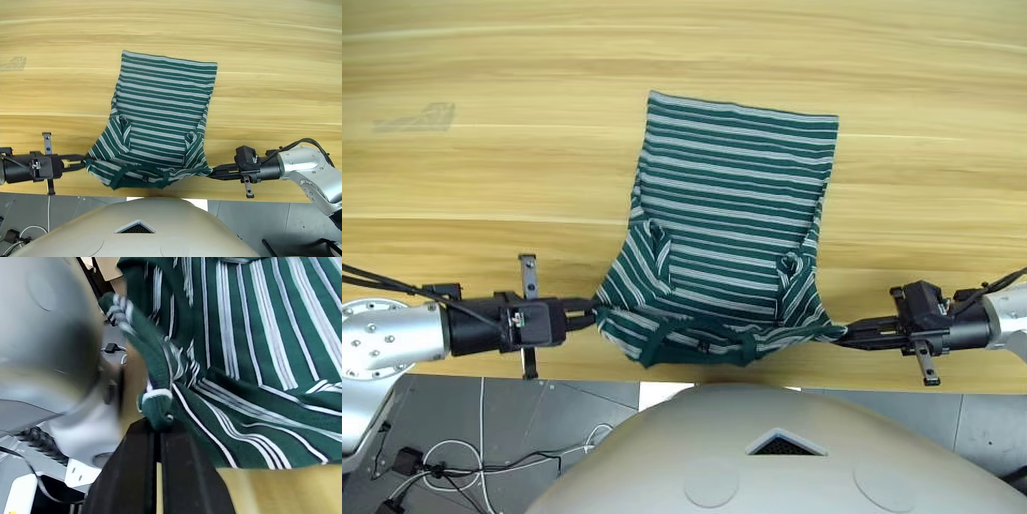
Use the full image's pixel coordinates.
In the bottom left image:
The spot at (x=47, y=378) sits 131mm from the camera.
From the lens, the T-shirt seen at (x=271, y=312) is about 203mm away.
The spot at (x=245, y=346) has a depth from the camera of 191mm.
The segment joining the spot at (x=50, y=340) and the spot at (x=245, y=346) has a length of 151mm.
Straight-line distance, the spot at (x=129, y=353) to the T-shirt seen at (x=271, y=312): 143mm.
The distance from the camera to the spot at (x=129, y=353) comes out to 238mm.
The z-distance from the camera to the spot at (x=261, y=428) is 134mm.
